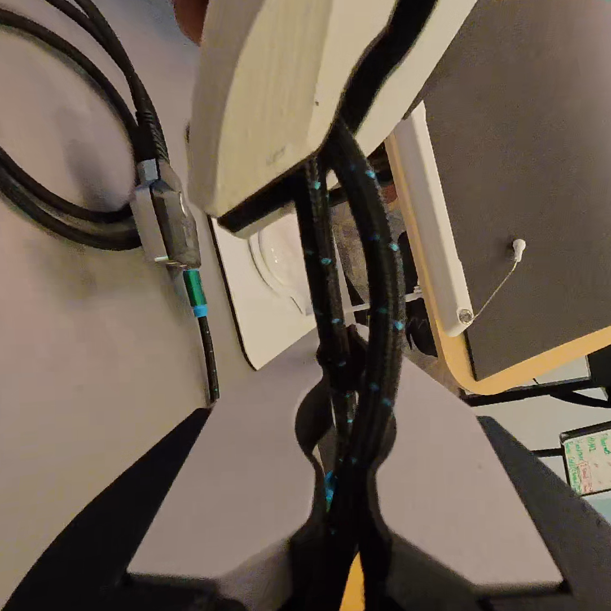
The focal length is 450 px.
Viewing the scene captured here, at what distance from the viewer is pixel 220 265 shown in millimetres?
395

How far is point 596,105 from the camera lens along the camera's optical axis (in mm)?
433

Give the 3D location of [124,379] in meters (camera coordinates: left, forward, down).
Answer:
(0.107, 0.280, 0.048)

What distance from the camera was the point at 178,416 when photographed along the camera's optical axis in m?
0.306

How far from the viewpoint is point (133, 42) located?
381mm

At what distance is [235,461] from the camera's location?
0.081 meters

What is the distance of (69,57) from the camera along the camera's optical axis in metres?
0.317

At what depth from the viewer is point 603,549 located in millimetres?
60

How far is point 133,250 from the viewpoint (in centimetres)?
31.8

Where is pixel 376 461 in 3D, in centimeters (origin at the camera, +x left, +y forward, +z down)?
(-1.3, 8.1, 3.0)

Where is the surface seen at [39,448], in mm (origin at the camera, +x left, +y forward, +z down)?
(129, 226, 73)

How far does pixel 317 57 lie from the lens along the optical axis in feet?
0.244
